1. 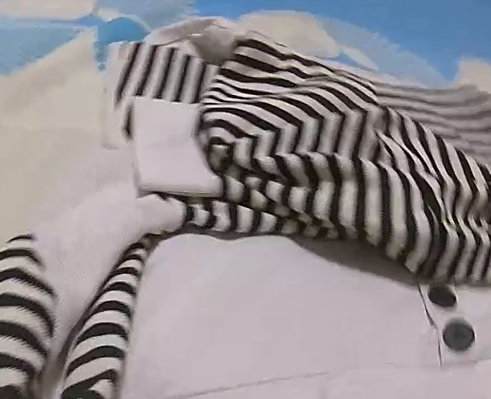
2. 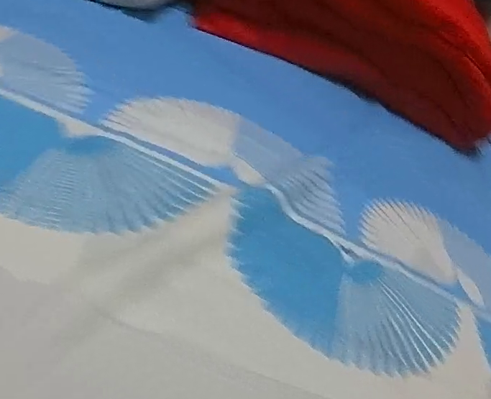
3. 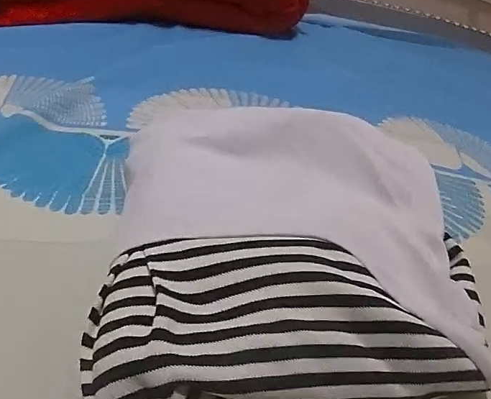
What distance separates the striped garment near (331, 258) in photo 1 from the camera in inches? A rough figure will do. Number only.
14
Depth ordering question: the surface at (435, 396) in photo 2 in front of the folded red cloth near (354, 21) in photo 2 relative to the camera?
yes
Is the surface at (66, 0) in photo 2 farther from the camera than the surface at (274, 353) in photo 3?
yes
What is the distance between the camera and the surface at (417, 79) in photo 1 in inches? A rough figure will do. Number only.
26
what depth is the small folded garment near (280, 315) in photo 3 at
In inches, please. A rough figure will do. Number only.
12
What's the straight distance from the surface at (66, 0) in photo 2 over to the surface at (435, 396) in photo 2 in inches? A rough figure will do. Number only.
29
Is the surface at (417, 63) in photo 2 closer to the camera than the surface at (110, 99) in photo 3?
no
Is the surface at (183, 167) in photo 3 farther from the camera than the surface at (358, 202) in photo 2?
no
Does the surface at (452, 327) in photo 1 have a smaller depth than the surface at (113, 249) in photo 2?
yes
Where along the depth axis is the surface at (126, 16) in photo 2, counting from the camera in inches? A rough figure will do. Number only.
31
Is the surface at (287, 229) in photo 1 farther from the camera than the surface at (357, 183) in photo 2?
no
